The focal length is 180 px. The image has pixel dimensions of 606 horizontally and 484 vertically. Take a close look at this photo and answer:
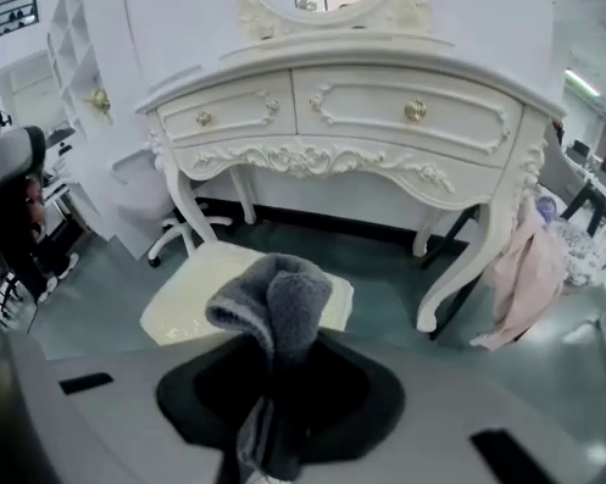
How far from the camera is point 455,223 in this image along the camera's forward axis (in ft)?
1.880

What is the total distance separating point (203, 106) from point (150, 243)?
1.094 m

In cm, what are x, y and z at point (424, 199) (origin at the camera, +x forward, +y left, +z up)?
(31.4, -23.3, 7.9)

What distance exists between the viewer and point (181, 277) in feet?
1.058

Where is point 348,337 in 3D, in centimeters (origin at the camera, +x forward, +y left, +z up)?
(8.9, -2.4, -4.9)

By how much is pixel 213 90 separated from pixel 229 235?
86.8 cm

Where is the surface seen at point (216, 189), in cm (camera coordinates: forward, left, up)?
(108.0, 55.6, 34.1)

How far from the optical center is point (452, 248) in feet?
2.671

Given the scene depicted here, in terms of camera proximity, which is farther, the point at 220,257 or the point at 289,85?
the point at 220,257

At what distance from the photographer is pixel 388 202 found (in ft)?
2.649

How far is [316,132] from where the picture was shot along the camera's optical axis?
0.314 metres

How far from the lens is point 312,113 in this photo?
0.291m

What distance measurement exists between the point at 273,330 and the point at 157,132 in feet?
2.076

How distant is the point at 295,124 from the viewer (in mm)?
317

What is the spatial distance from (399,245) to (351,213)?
309 millimetres

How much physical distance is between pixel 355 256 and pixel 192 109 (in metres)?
0.861

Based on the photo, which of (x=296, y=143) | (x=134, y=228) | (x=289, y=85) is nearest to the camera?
(x=289, y=85)

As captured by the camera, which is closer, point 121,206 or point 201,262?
point 201,262

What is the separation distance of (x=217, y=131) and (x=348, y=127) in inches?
11.16

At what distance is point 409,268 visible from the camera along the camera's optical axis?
2.722 feet

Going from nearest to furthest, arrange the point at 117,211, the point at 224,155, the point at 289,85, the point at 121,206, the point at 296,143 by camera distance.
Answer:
the point at 289,85, the point at 296,143, the point at 224,155, the point at 121,206, the point at 117,211

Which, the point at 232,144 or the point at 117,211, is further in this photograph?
the point at 117,211

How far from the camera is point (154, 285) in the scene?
808mm
